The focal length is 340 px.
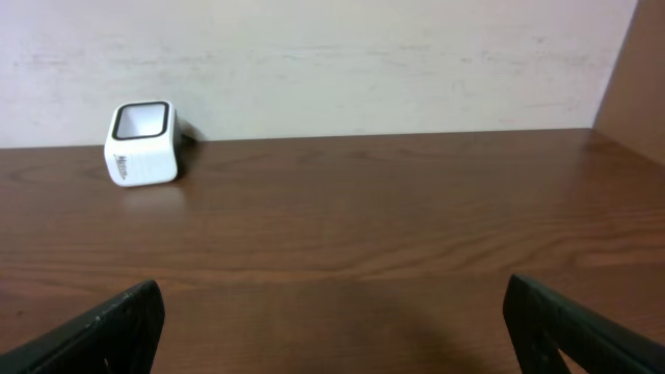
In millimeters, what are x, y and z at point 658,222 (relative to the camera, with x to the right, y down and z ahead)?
(376, 43, 382)

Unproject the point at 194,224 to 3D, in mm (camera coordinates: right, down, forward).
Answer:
(-157, 46, 393)

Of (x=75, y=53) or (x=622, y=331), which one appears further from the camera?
(x=75, y=53)

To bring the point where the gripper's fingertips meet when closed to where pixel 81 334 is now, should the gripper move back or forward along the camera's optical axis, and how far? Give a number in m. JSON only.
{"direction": "back", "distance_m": 0.030}

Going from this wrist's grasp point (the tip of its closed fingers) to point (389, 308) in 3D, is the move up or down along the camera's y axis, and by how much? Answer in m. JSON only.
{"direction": "down", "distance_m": 0.069}

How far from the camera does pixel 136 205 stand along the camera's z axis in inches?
16.90

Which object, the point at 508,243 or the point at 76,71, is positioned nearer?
the point at 508,243

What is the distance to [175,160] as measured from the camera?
0.465m

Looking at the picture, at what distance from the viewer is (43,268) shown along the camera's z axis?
1.096 feet

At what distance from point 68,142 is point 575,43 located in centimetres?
89.2

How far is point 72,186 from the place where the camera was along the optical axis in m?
0.474

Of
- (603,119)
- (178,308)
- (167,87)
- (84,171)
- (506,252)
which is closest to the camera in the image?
(178,308)

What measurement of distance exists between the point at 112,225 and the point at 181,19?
0.322 meters

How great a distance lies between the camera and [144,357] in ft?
0.279

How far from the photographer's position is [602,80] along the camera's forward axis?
0.593 metres

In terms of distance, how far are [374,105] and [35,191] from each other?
524mm

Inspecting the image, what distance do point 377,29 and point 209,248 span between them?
1.356ft

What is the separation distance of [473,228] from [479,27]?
0.351m

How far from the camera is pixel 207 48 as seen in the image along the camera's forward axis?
1.739 feet

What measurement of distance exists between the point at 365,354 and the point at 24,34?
2.148ft

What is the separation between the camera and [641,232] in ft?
1.207

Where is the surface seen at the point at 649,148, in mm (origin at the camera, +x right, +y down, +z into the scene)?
(506, -59, 527)

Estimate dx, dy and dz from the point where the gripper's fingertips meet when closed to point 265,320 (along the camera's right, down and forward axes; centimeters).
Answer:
(-5.3, 7.6, 18.3)

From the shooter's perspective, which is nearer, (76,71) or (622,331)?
(622,331)

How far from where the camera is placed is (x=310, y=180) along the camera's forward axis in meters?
0.478

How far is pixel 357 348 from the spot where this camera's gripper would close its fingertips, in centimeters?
18.4

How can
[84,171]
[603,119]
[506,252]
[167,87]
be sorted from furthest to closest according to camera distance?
[603,119], [167,87], [84,171], [506,252]
